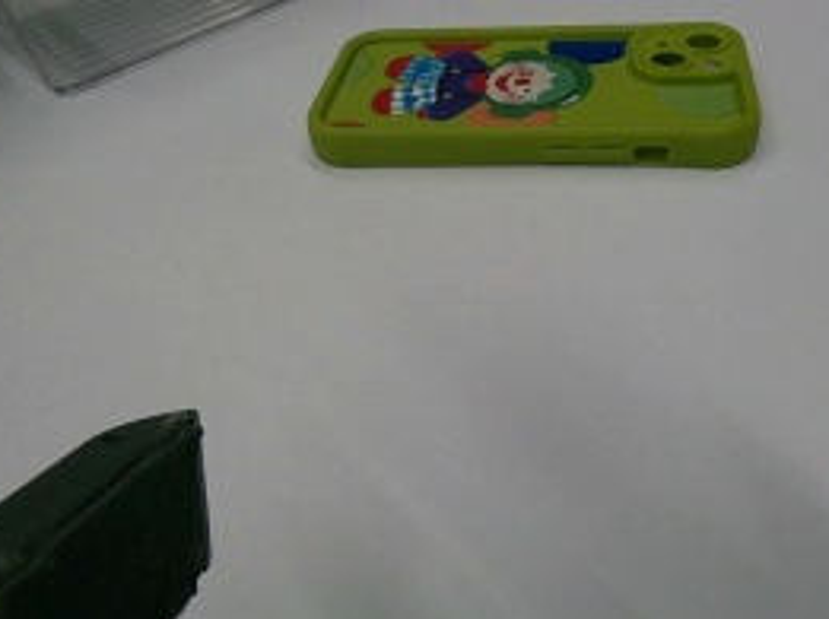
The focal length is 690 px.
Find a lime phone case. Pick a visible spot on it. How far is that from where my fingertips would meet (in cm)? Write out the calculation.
Where the fingertips would meet: pixel (527, 421), depth ≈ 11.2 cm
Lime phone case: pixel (512, 93), depth ≈ 24.1 cm
Forward = object depth − fingertip depth = 24.1 − 11.2 = 12.9 cm
Right of the fingertips ≈ 0.5 cm
Down from the fingertips ≈ -10.7 cm
Total distance = √(forward² + right² + down²) = √(12.9² + 0.5² + (-10.7)²) = 16.8 cm
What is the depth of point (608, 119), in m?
0.225
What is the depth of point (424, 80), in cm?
25.2
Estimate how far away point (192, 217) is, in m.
0.232
